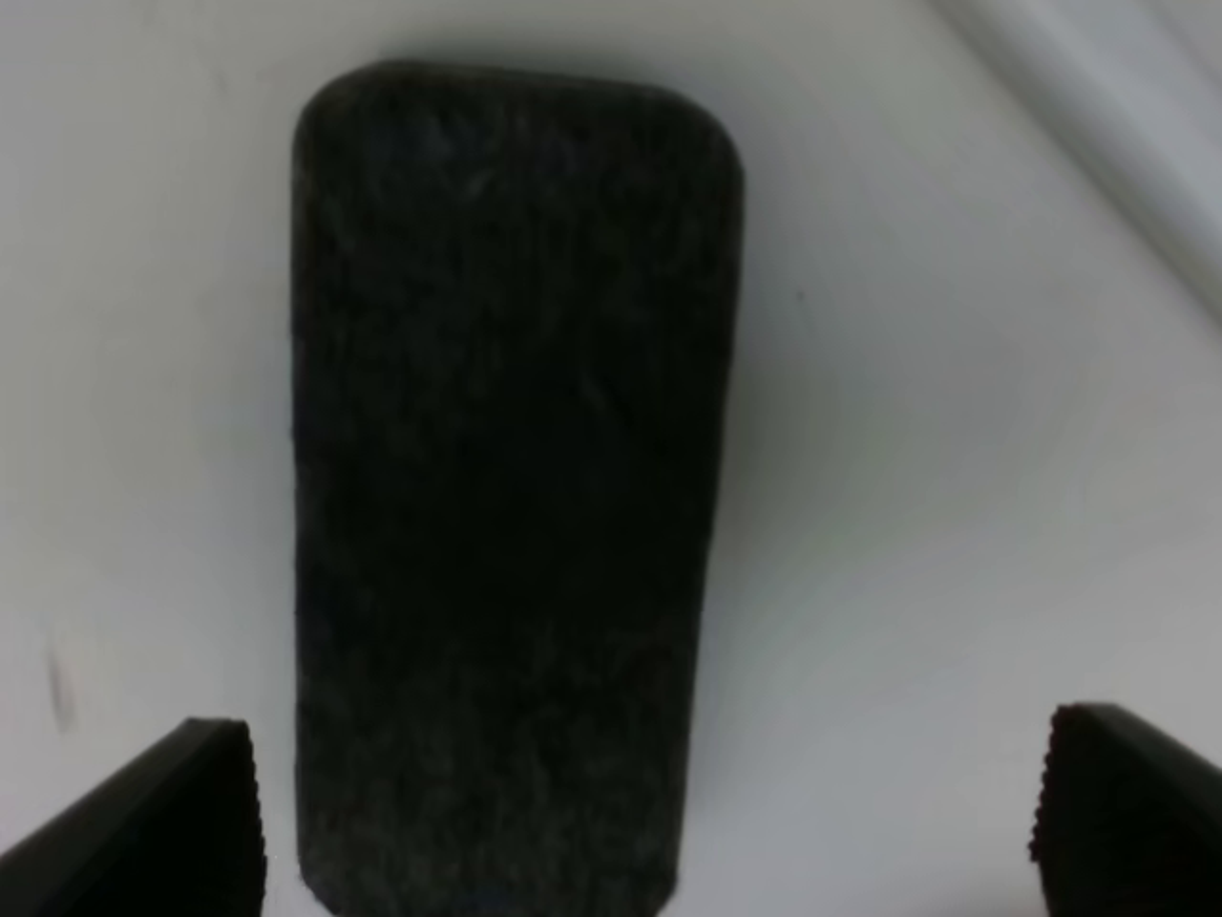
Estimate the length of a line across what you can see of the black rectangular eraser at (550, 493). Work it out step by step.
True span ≈ 5.1 cm
Opposite edges: (299, 488), (715, 497)
Span in the image = √((715 - 299)² + (497 - 488)²) = 416 px
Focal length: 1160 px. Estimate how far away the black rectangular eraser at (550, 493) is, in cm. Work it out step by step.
Distance from the camera = focal length × true span / span in the image = 1160 × 5.1 / 416 = 14.2 cm
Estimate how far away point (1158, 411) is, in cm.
16.4
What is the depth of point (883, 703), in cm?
17.7
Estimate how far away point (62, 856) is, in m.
0.085
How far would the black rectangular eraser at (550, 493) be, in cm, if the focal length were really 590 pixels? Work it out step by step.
Distance from the camera = focal length × true span / span in the image = 590 × 5.1 / 416 = 7.2 cm
